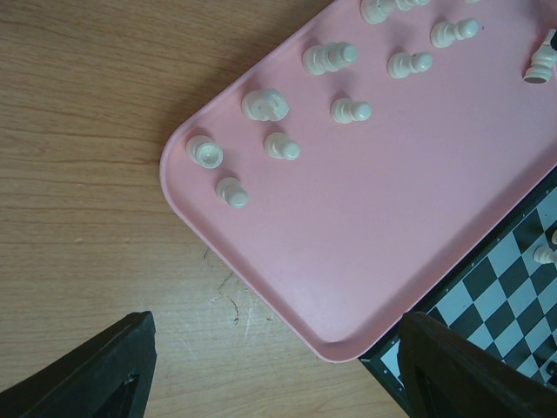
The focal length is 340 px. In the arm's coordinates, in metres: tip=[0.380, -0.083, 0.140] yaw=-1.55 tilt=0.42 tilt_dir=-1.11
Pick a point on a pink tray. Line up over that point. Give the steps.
Pink tray: at (349, 230)
Going straight down, the gripper lands at: (202, 220)
Error right in the picture ≈ 0.105 m
Error up in the picture ≈ -0.020 m
Picture right, in the arm's axes = (cos(yaw), sin(yaw)) = (cos(-1.55), sin(-1.55)) = (0.021, -1.000)
Picture up, in the arm's axes = (-sin(yaw), cos(yaw)) = (1.000, 0.021)
Move = error right · picture right + error up · picture up = 0.105 · (0.021, -1.000) + (-0.020) · (1.000, 0.021) = (-0.018, -0.105) m
Target = tip + move = (0.380, -0.083) + (-0.018, -0.105) = (0.362, -0.188) m
Length of the move = √((-0.018)² + (-0.105)²) = 0.107 m
Lined up already (within 0.02 m)? 0.107 ≥ 0.02, so no
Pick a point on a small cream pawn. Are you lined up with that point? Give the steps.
Small cream pawn: at (403, 64)
Going straight down, the gripper lands at: (202, 220)
Error right in the picture ≈ 0.130 m
Error up in the picture ≈ 0.091 m
Picture right, in the arm's axes = (cos(yaw), sin(yaw)) = (cos(-1.55), sin(-1.55)) = (0.021, -1.000)
Picture up, in the arm's axes = (-sin(yaw), cos(yaw)) = (1.000, 0.021)
Move = error right · picture right + error up · picture up = 0.130 · (0.021, -1.000) + 0.091 · (1.000, 0.021) = (0.094, -0.128) m
Target = tip + move = (0.380, -0.083) + (0.094, -0.128) = (0.474, -0.211) m
Length of the move = √(0.094² + (-0.128)²) = 0.159 m
Lined up (within 0.02 m)? 0.159 ≥ 0.02, so no
